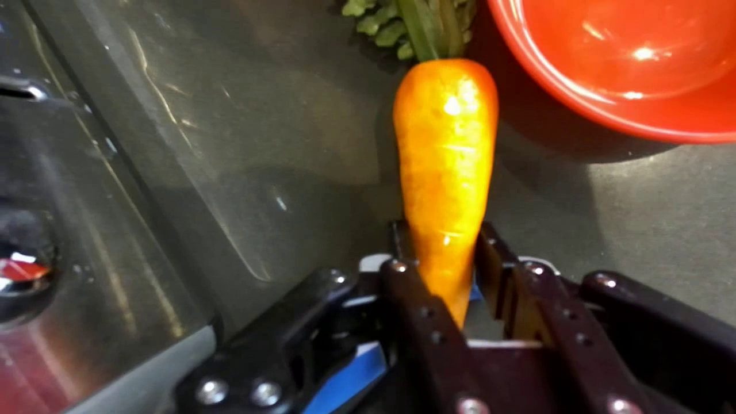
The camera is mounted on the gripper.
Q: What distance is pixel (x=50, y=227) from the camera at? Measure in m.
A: 0.14 metres.
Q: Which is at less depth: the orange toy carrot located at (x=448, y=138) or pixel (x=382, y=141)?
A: The orange toy carrot located at (x=448, y=138).
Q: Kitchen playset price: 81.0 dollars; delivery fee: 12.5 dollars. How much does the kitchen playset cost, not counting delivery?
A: The kitchen playset costs 81.0 dollars.
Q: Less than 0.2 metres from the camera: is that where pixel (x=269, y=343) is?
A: Yes.
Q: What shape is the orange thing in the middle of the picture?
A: It is long and tapers towards one end.
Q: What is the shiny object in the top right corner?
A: a red bowl
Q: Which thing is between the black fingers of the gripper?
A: a carrot
